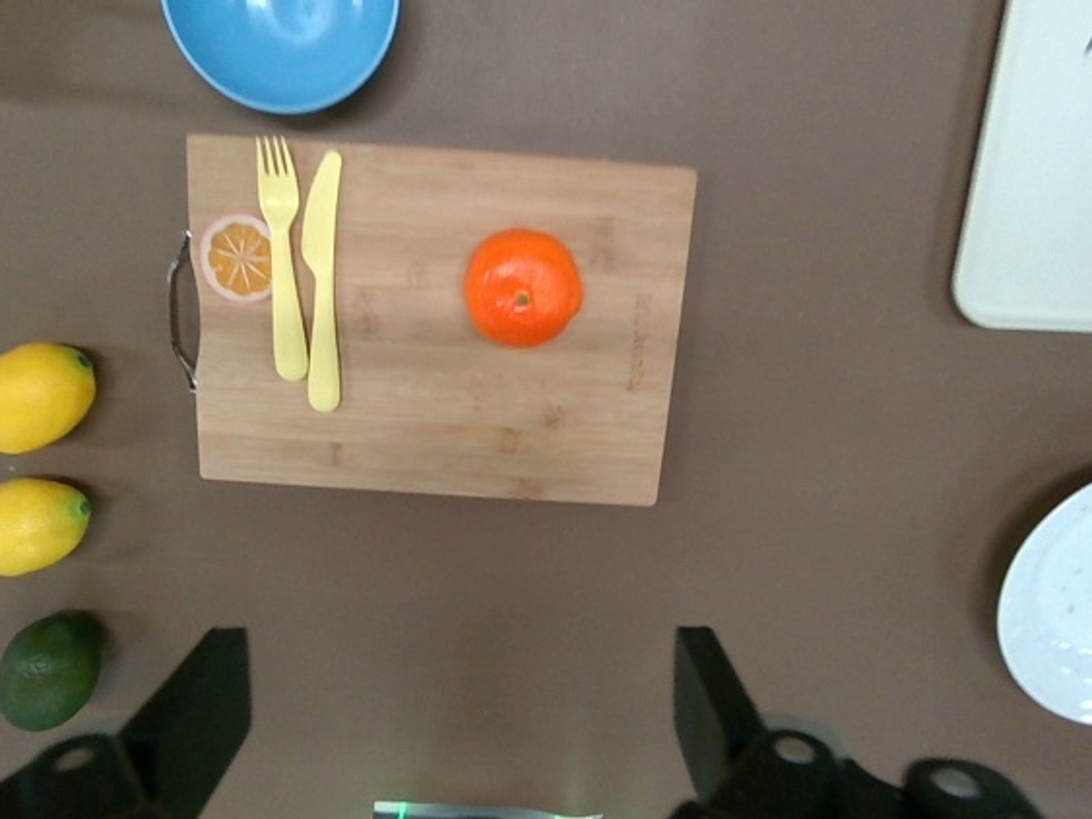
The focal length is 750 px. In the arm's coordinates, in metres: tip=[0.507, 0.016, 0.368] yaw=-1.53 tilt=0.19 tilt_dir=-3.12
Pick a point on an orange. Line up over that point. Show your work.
Orange: pixel (524, 284)
Going straight down, the gripper lands at: (494, 325)
Offset right in the picture ≈ 0.019 m
Offset up in the picture ≈ 0.025 m
Picture right, in the arm's axes = (cos(yaw), sin(yaw)) = (cos(-1.53), sin(-1.53)) = (0.041, -0.999)
Picture up, in the arm's axes = (-sin(yaw), cos(yaw)) = (0.999, 0.041)
Move = offset right × picture right + offset up × picture up = 0.019 × (0.041, -0.999) + 0.025 × (0.999, 0.041) = (0.026, -0.018) m
Target = tip + move = (0.507, 0.016) + (0.026, -0.018) = (0.533, -0.002) m
Distance to move = √(0.026² + (-0.018)²) = 0.032 m
Lined up to begin with (within 0.02 m)? 0.032 ≥ 0.02, so no
